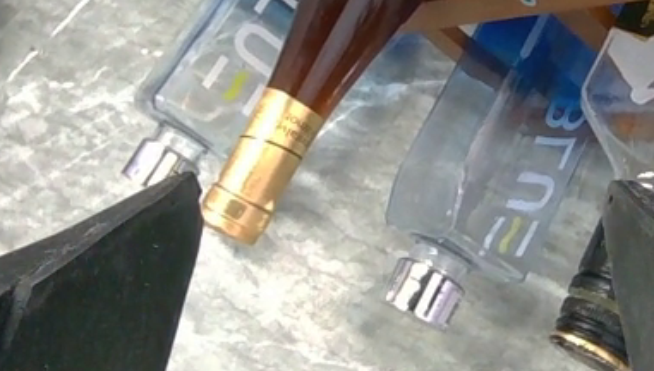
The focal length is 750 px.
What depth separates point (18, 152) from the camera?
0.52 meters

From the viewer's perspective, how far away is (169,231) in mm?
140

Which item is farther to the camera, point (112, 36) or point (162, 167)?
point (112, 36)

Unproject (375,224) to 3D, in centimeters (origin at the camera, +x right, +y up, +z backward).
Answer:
(2.9, -2.2, -44.1)

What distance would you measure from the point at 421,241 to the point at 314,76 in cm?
9.2

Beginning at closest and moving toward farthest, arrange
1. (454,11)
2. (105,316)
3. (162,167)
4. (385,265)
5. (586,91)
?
1. (105,316)
2. (586,91)
3. (454,11)
4. (162,167)
5. (385,265)

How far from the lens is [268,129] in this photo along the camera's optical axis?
31.6 centimetres

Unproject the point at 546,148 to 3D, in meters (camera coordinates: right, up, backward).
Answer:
(0.115, 0.019, -0.379)

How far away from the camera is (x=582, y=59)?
0.36m

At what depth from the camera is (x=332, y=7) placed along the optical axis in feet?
1.04

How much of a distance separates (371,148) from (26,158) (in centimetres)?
22.9

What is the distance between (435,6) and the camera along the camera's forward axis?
341 mm

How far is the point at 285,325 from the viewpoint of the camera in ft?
1.43

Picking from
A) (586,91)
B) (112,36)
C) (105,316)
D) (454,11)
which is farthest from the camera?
(112,36)

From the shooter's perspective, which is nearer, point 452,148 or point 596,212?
point 452,148

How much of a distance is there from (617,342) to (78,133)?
384 millimetres

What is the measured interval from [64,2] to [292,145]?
315mm

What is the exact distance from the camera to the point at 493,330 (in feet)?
1.33

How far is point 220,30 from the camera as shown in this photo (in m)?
0.39

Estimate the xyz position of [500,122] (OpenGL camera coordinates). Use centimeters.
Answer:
(8.2, 2.9, -34.4)

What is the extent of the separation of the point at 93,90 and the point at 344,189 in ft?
0.63

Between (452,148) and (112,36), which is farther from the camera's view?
(112,36)

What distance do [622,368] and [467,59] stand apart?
187 millimetres
